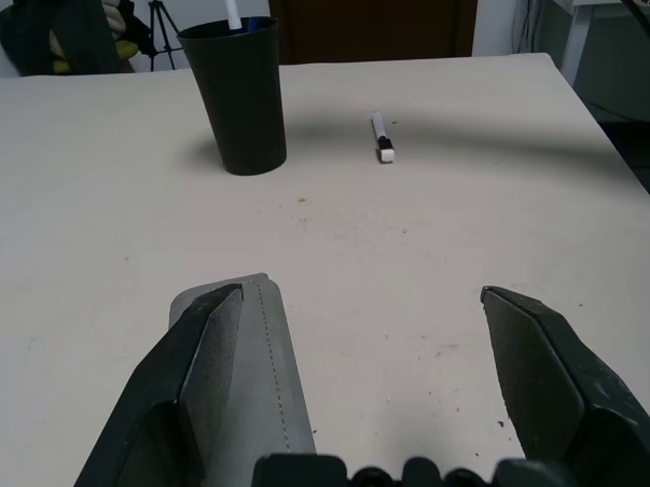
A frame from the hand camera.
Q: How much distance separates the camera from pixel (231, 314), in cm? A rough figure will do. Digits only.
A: 11
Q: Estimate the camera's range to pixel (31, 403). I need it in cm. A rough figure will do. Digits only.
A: 21
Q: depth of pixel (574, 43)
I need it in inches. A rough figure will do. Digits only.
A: 50
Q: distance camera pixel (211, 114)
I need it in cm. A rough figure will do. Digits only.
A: 36
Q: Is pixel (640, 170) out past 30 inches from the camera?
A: Yes.
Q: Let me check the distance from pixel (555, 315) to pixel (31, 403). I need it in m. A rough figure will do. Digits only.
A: 0.24
